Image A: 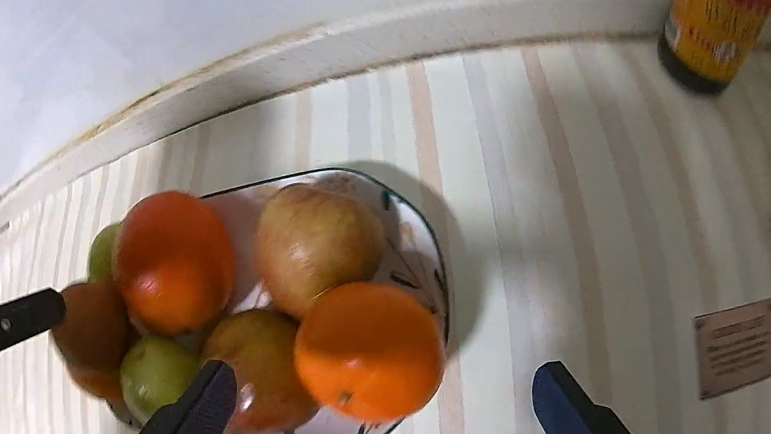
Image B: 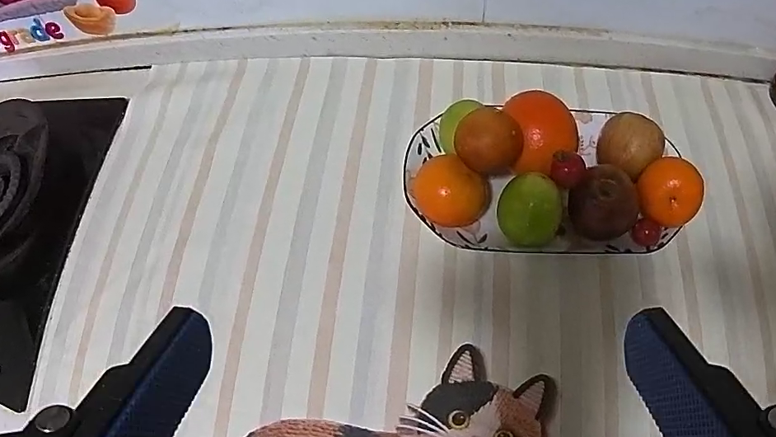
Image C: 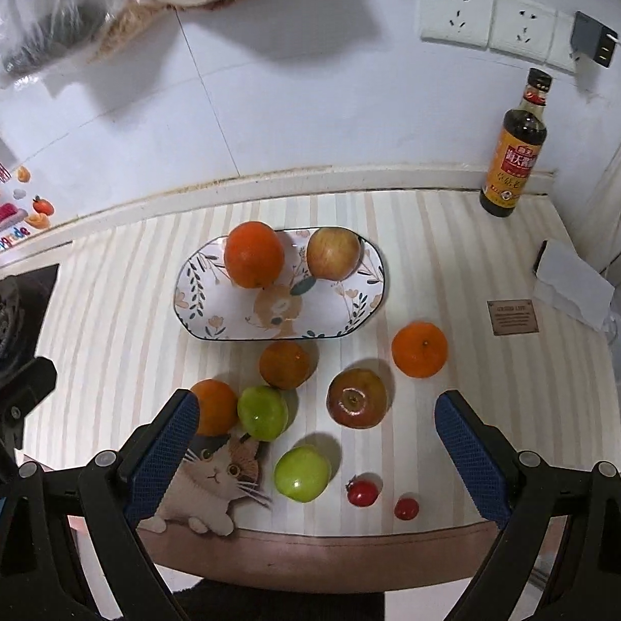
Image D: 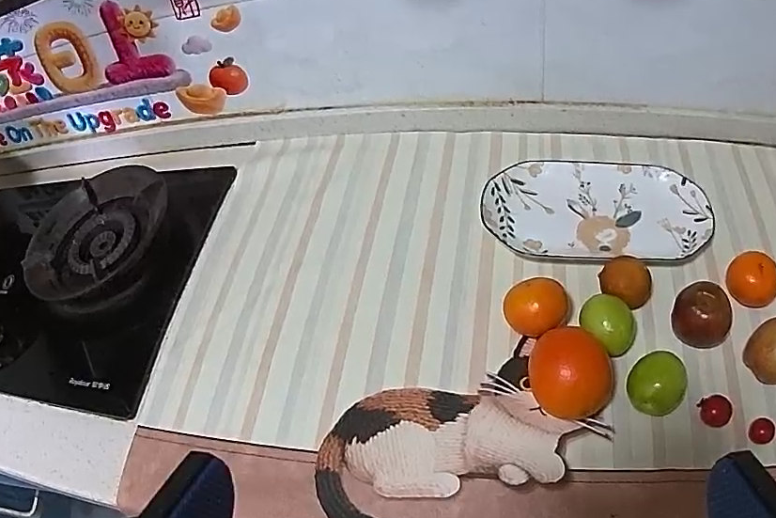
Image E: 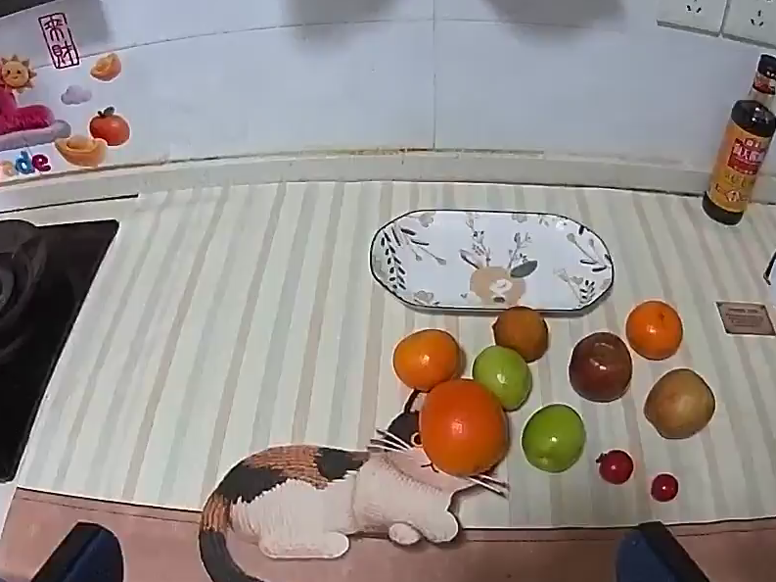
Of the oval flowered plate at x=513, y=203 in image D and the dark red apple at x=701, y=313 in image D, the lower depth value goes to the dark red apple.
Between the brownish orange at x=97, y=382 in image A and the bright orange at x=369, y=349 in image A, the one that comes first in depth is the bright orange.
